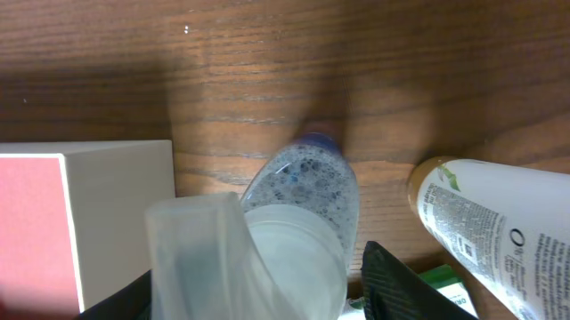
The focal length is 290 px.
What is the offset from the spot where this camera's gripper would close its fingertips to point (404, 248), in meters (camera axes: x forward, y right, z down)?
(0.107, 0.086, 0.028)

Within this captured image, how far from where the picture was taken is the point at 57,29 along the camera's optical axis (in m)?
0.216

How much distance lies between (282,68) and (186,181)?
0.358ft

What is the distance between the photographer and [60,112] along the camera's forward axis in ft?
0.736

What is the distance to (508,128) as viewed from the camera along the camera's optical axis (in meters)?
0.183

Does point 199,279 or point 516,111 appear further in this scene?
point 516,111

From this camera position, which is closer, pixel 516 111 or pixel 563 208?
pixel 563 208

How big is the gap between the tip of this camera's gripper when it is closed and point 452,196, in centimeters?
8.9

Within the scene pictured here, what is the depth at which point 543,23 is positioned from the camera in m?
0.173

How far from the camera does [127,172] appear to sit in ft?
0.541

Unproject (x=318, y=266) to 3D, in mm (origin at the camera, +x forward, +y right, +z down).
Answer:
(81, 10, 30)

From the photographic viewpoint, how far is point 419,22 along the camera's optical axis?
183 mm

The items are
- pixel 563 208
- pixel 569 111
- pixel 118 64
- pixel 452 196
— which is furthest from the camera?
pixel 118 64

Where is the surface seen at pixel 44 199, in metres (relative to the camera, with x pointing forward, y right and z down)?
(0.234, -0.194, 0.033)

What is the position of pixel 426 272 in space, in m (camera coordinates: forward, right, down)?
(0.199, 0.100, 0.079)

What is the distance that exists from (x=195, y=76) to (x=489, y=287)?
203 mm

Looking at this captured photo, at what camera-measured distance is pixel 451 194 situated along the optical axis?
0.134m

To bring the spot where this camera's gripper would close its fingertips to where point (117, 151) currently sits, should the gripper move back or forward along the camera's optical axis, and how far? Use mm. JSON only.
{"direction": "forward", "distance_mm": 62}

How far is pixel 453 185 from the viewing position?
136 millimetres

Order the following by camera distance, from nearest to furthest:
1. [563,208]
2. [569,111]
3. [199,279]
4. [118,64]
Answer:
[199,279] → [563,208] → [569,111] → [118,64]

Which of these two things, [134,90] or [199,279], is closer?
[199,279]

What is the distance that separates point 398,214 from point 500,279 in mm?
102

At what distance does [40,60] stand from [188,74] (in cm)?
12.1

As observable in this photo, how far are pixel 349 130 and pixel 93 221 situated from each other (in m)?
0.157

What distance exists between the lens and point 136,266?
6.71 inches

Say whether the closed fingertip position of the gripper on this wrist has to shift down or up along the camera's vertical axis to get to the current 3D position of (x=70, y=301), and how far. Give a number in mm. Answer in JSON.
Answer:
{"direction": "down", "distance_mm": 87}

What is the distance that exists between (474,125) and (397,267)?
0.154 metres
